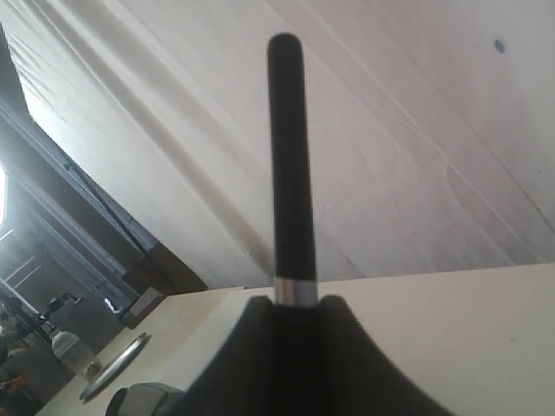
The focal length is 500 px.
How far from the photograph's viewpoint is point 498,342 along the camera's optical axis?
0.344m

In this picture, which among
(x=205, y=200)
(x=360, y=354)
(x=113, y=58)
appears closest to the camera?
(x=360, y=354)

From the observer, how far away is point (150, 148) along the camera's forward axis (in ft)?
3.975

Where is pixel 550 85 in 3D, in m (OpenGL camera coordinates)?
(0.195, 0.088, -0.358)

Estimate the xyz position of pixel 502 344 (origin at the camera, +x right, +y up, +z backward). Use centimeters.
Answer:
(15.1, -9.2, -33.9)

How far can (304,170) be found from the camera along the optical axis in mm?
114

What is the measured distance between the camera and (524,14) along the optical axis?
335 millimetres

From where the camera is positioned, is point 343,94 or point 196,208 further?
point 196,208

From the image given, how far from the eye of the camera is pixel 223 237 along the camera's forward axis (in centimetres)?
132.8

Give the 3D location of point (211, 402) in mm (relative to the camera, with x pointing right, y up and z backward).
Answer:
(-10, -29, -77)

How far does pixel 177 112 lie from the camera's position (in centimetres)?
93.9

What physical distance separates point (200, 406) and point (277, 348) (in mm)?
29

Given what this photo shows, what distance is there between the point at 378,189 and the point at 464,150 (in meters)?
0.168

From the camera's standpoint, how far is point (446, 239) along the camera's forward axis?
597 millimetres

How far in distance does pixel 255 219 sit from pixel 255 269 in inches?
12.13

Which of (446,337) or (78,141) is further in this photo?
(78,141)

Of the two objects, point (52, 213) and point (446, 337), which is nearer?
point (446, 337)

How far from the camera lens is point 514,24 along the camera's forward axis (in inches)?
13.59

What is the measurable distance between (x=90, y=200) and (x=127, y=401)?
91.26 inches

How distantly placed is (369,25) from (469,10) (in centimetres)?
10.0

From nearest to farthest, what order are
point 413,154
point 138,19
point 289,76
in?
point 289,76
point 413,154
point 138,19

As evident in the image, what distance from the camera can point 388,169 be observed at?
0.580 m

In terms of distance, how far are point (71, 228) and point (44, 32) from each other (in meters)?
1.533
